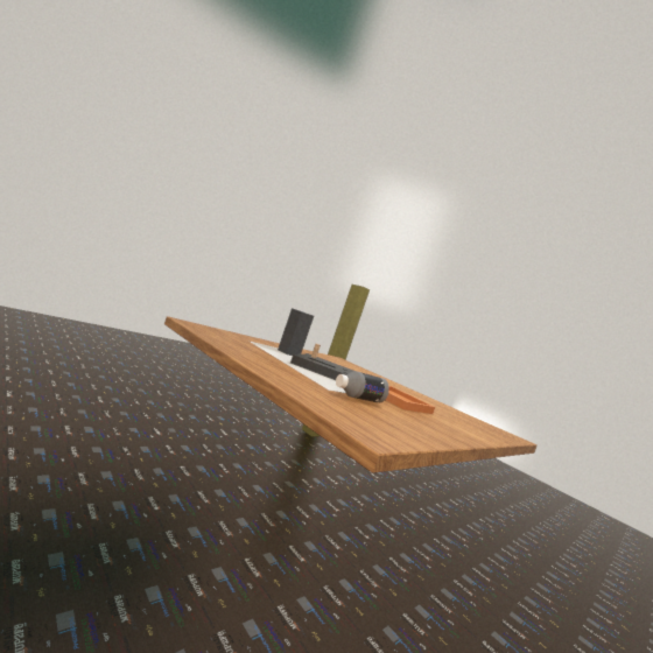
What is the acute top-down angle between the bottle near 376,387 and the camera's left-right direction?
Around 30°.
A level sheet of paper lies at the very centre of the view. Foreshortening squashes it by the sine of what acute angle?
Around 1°.
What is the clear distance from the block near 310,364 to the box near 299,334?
Around 0.04 m.
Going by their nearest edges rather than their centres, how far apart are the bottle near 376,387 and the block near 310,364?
Around 0.10 m.
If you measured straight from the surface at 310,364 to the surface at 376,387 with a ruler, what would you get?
Around 0.25 m.
